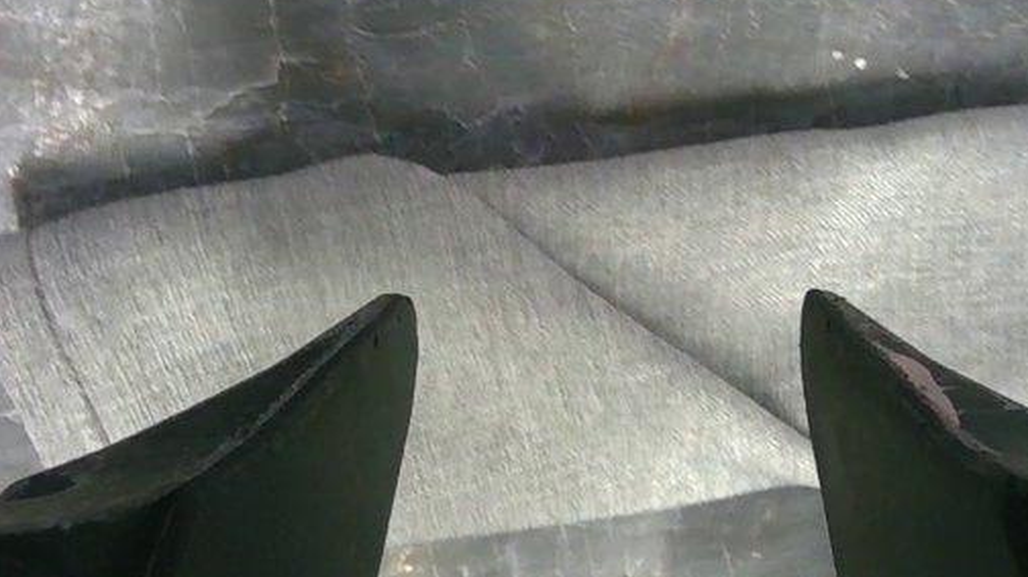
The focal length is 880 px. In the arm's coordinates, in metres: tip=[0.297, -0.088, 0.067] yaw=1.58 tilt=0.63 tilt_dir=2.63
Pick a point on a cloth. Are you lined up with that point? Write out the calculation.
Cloth: at (604, 280)
Going straight down, the gripper lands at: (546, 238)
Gap right in the picture ≈ 0.013 m
Gap up in the picture ≈ -0.012 m
Picture right, in the arm's axes = (cos(yaw), sin(yaw)) = (cos(1.58), sin(1.58)) = (-0.009, 1.000)
Picture up, in the arm's axes = (-sin(yaw), cos(yaw)) = (-1.000, -0.009)
Move = gap right × picture right + gap up × picture up = 0.013 × (-0.009, 1.000) + (-0.012) × (-1.000, -0.009) = (0.012, 0.013) m
Target = tip + move = (0.297, -0.088) + (0.012, 0.013) = (0.309, -0.075) m
Distance to move = √(0.012² + 0.013²) = 0.018 m
Lined up (within 0.02 m)? 0.018 < 0.02, so yes
